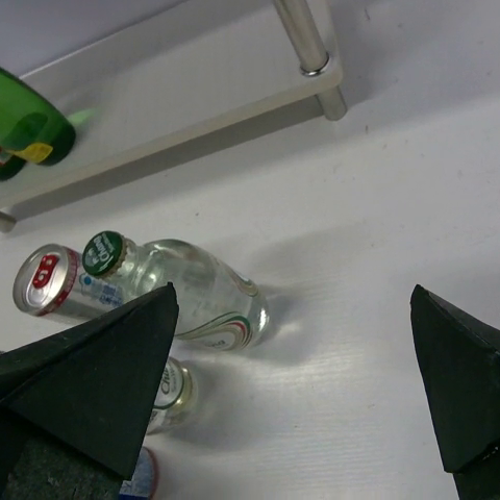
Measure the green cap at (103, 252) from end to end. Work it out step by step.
Real size ≈ 2.6 cm
Edges: (92, 275), (114, 231)
Size in pixels = √((114 - 92)² + (275 - 231)²) = 49 px
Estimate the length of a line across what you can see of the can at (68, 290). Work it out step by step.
Real size ≈ 5.0 cm
Edges: (62, 321), (77, 252)
Size in pixels = √((77 - 62)² + (321 - 252)²) = 71 px
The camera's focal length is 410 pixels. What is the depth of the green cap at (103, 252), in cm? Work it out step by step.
Distance from the camera = focal length × real size / size in pixels = 410 × 2.6 / 49 = 21.8 cm
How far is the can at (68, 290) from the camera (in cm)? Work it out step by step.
Distance from the camera = focal length × real size / size in pixels = 410 × 5.0 / 71 = 28.9 cm
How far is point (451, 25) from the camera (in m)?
0.41
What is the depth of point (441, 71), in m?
0.40
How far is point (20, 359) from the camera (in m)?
0.08
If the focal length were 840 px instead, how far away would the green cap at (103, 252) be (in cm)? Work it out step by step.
Distance from the camera = focal length × real size / size in pixels = 840 × 2.6 / 49 = 44.6 cm
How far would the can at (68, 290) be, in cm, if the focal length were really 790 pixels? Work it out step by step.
Distance from the camera = focal length × real size / size in pixels = 790 × 5.0 / 71 = 55.6 cm
